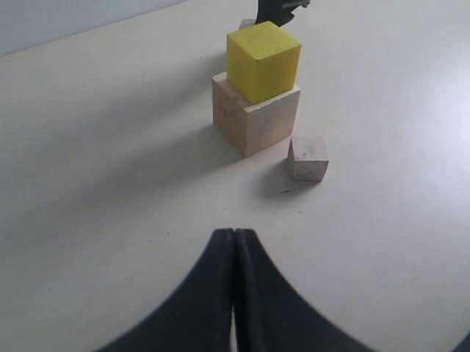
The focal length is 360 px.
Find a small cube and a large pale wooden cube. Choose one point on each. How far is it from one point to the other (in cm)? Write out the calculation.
Small cube: pixel (307, 158), depth ≈ 42.1 cm
Large pale wooden cube: pixel (253, 127), depth ≈ 43.6 cm
Gap across the image ≈ 7.2 cm
Depth gap = 43.6 − 42.1 = 1.5 cm
Total distance = √(gap across the image² + depth gap²) = √(7.2² + 1.5²) = 7.4 cm
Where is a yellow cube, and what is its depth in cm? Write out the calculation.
Location: (263, 54)
Edge pixels: (263, 23), (265, 100)
Size in the image = √((265 − 263)² + (100 − 23)²) = 77 px
Physical size ≈ 8.8 cm
Depth = focal length × physical size / size in the image = 360 × 8.8 / 77 = 41.1 cm
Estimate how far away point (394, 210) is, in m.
0.422
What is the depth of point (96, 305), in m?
0.347
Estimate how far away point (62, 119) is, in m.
0.512
